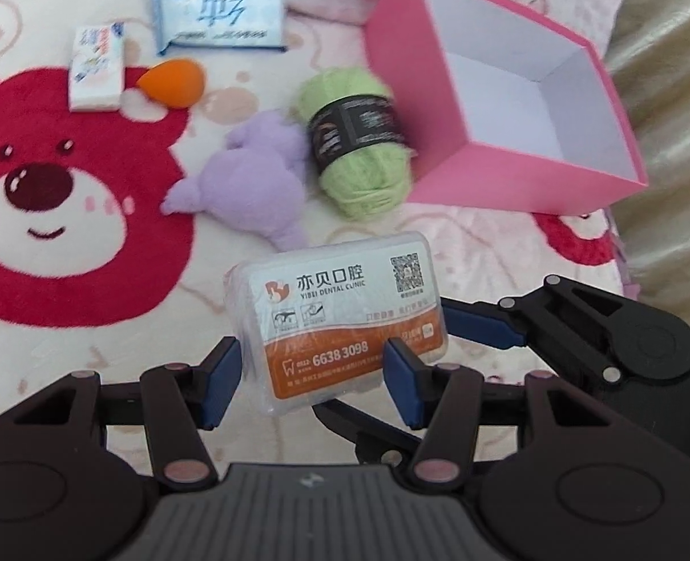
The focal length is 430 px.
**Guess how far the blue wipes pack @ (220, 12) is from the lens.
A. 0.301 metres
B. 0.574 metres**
A

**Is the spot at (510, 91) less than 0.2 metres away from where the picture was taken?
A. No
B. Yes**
A

